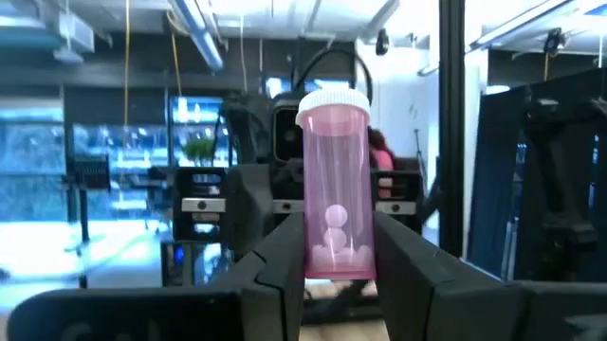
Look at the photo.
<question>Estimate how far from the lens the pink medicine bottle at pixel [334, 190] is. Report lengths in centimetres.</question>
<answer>It's about 9.8cm away.</answer>
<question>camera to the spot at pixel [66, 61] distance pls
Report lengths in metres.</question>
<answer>Approximately 3.798m.</answer>
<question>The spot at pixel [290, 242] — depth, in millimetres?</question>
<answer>It's roughly 80mm from the lens.</answer>
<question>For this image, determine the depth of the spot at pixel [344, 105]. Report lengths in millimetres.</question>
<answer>Estimated at 103mm.</answer>
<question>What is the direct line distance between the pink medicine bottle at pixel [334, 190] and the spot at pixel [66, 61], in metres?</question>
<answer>Estimated: 4.973m.</answer>
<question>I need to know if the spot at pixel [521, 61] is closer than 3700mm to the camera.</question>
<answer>Nope.</answer>
